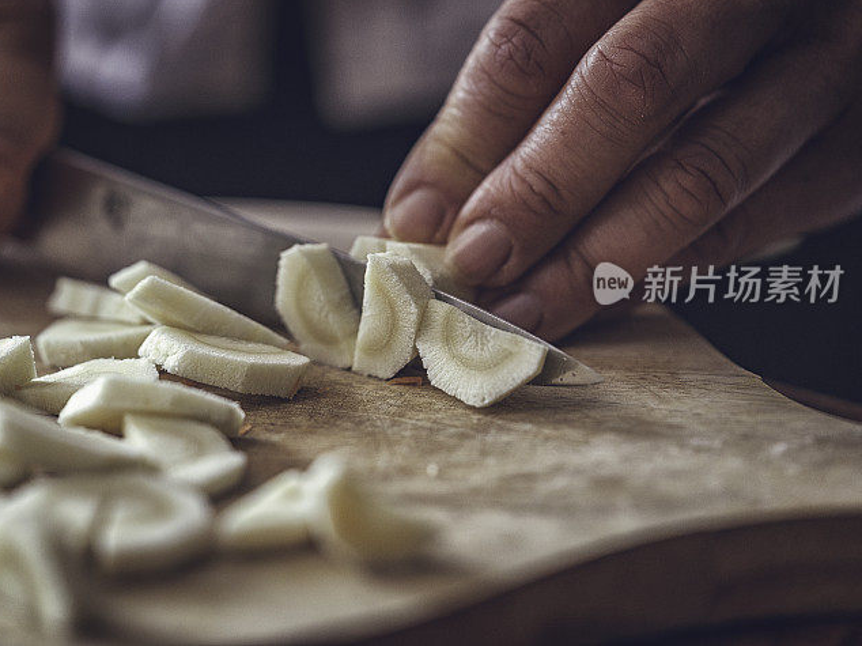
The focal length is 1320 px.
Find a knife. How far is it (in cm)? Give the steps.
Pixel: (193, 244)
Edges: (34, 195), (601, 378)
Apparent span = sqrt((601 - 34)^2 + (378 - 195)^2) = 596 px
Actual span ≈ 15.5 cm
Depth = focal length * actual span / apparent span = 1320 * 15.5 / 596 = 34.3 cm
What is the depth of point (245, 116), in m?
0.480
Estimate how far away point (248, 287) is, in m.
0.328
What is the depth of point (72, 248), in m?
0.365
